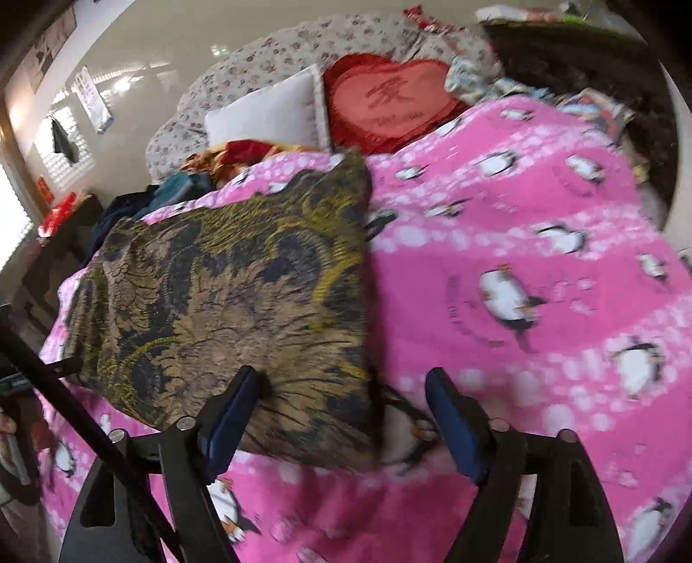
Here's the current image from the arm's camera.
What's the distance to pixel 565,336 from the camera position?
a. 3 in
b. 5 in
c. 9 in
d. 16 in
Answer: b.
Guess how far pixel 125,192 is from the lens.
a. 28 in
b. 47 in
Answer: b.
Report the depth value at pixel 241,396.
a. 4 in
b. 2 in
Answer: a.
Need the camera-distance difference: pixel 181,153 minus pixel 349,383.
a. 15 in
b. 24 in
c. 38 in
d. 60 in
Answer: b.
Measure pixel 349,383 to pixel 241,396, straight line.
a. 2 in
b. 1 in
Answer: a.
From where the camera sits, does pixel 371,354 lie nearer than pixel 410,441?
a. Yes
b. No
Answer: b.
